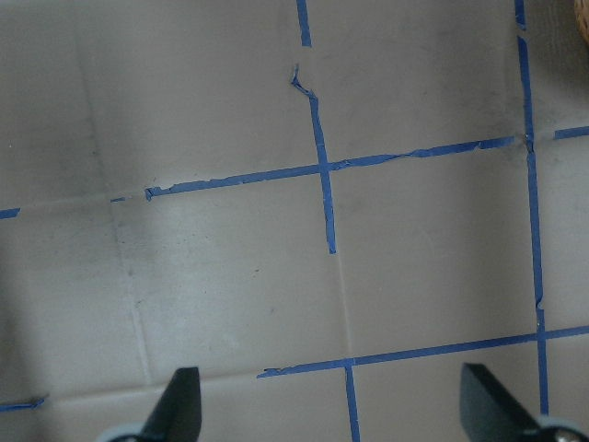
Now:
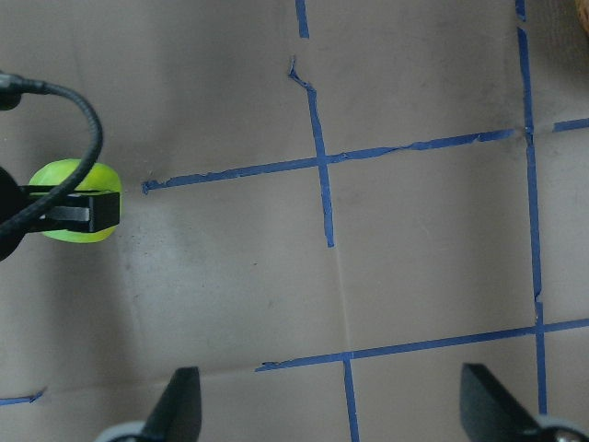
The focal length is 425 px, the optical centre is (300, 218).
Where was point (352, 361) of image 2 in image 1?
[354, 368]
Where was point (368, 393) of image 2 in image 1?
[370, 400]
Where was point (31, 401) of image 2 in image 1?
[33, 407]
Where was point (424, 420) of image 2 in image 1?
[426, 427]
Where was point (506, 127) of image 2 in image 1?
[507, 134]
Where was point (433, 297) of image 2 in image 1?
[435, 304]
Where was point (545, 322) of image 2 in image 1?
[546, 329]
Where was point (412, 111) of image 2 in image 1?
[414, 119]
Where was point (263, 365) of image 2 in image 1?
[265, 371]
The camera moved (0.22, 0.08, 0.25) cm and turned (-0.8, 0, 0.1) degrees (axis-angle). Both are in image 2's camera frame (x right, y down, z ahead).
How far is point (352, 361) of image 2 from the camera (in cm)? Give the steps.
Match in image 1: (354, 368)
Lens distortion: small
Without the rotation = (354, 368) rotated by (0.8, 0, -0.1) degrees = (354, 361)
Shift in x = 354 - 352 = 2 px, too small to triangulate
Estimated depth ~ 52.1 cm
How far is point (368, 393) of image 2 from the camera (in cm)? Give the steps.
Match in image 1: (370, 400)
Lens distortion: small
Without the rotation = (370, 400) rotated by (0.8, 0, -0.1) degrees = (370, 393)
Shift in x = 370 - 368 = 2 px, too small to triangulate
Estimated depth ~ 52.8 cm
